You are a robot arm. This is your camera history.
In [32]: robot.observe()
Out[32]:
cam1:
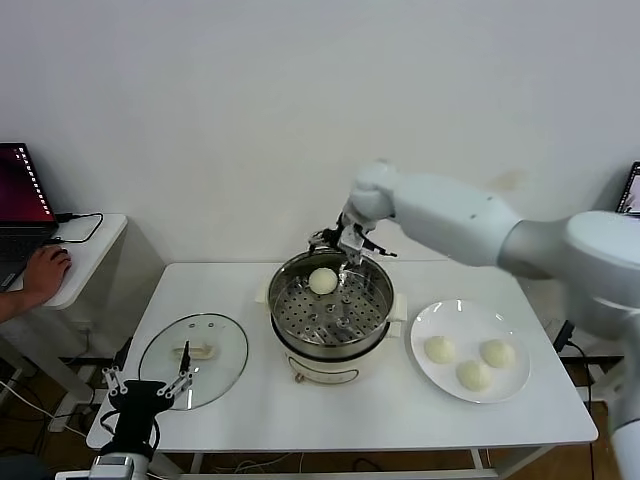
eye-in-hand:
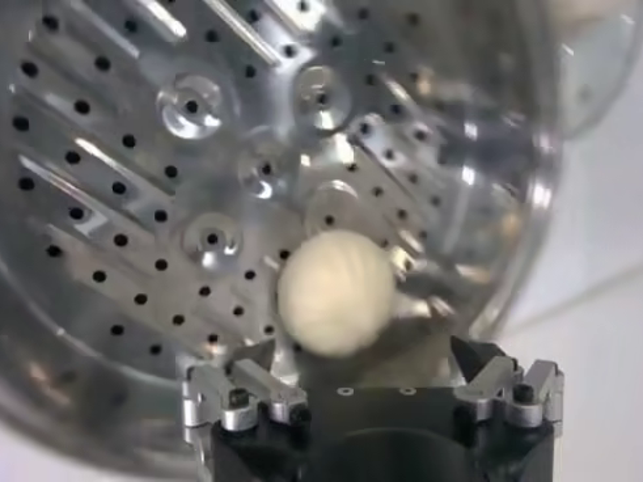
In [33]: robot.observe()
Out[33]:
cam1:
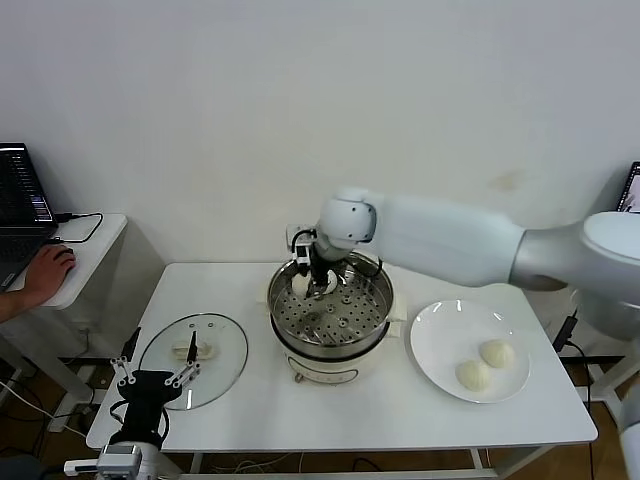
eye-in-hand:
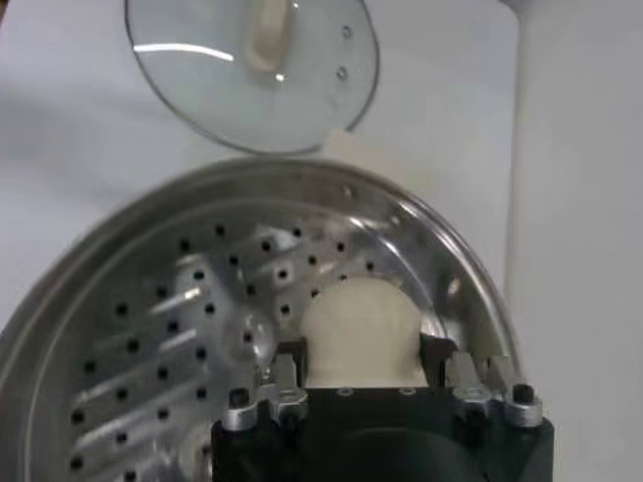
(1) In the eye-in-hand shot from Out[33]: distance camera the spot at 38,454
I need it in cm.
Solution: 23.6
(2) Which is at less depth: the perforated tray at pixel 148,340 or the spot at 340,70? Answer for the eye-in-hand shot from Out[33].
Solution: perforated tray at pixel 148,340
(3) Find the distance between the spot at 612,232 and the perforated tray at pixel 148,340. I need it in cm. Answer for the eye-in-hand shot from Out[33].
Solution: 45.7
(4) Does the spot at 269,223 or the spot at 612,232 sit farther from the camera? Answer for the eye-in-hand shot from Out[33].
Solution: spot at 612,232
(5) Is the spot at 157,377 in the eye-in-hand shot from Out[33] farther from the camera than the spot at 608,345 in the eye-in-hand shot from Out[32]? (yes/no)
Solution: No
